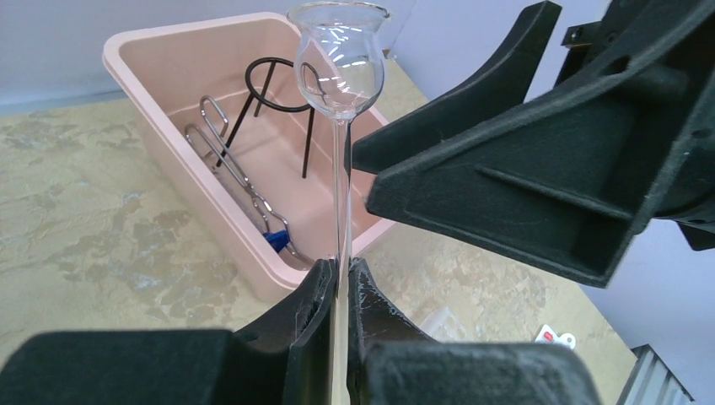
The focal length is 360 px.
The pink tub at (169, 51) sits 35.9 centimetres from the camera.
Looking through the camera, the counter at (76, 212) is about 36.8 centimetres away.
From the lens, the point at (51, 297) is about 32.5 centimetres away.
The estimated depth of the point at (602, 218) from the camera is 11.5 centimetres.
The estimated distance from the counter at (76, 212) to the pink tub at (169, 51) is 19.0 centimetres.
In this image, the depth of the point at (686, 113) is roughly 9.8 centimetres.
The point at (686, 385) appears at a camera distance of 58.1 centimetres.
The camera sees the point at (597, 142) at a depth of 11.3 centimetres.
